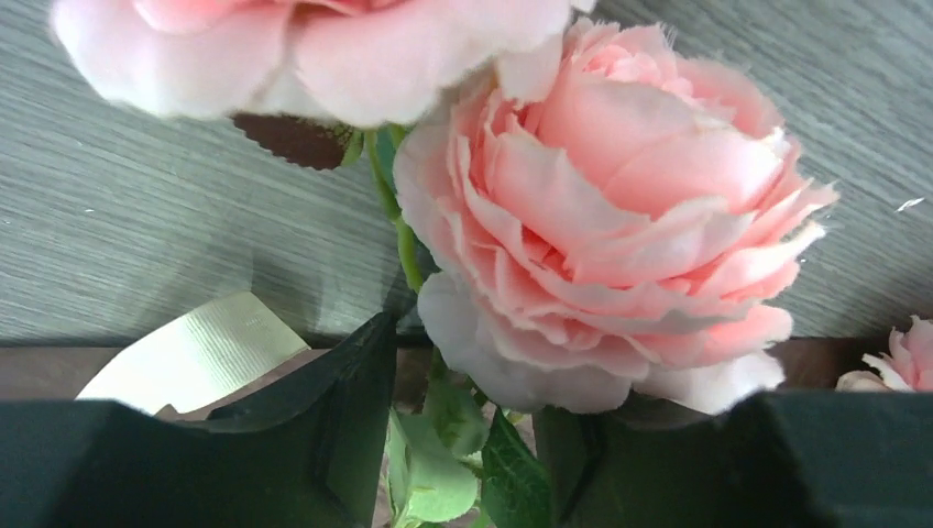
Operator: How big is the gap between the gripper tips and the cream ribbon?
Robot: 6.6 cm.
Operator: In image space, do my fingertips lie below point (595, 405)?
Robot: No.
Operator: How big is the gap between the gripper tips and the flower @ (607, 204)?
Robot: 8.9 cm.
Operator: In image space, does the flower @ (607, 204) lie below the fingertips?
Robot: No.
